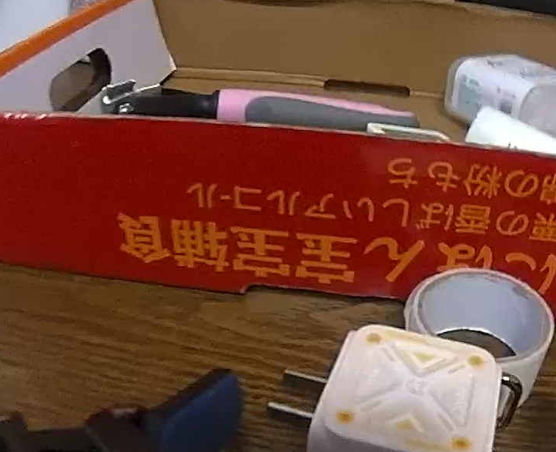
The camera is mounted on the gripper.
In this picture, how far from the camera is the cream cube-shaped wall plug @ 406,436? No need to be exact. That's 12 centimetres.
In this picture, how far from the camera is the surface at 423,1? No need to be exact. That's 34 centimetres.
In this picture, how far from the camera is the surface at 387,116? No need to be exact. That's 30 centimetres.
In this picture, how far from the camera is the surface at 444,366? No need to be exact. That's 14 centimetres.
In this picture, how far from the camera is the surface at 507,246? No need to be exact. That's 17 centimetres.
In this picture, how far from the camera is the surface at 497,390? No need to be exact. That's 13 centimetres.
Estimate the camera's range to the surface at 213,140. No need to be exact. Looks like 17 centimetres.
